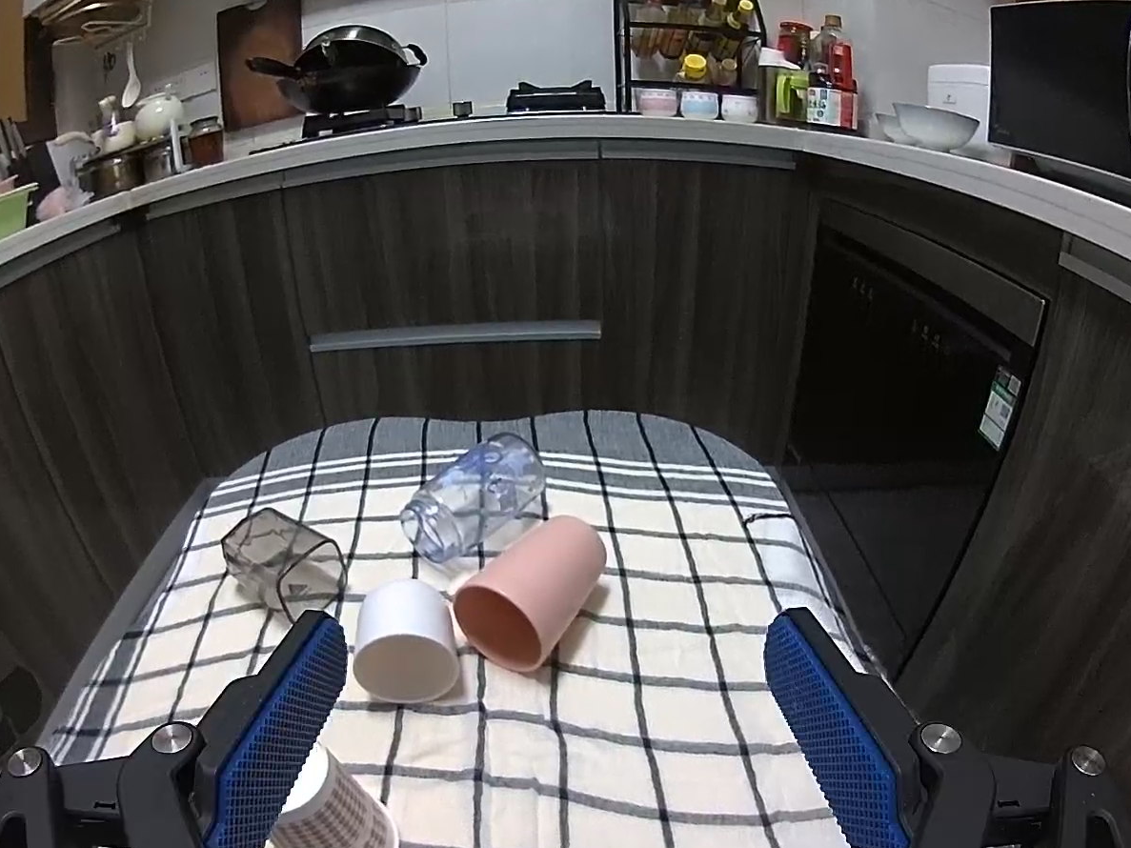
If the white cup located at 405,642 were put where the paper cup located at 332,832 is and the paper cup located at 332,832 where the white cup located at 405,642 is, would the paper cup located at 332,832 be moving away from the camera? Answer in JSON.
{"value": "yes"}
If pixel rows were numbered from the bottom of the photo upward, which of the white cup located at 405,642 or the paper cup located at 332,832 would sit on a higher-numbered row? Answer in JSON.
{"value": "the white cup"}
For the paper cup located at 332,832 to have a larger x coordinate than the pink cup located at 537,574, which way must the x-axis increase across the image: left or right? Answer in JSON.
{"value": "left"}
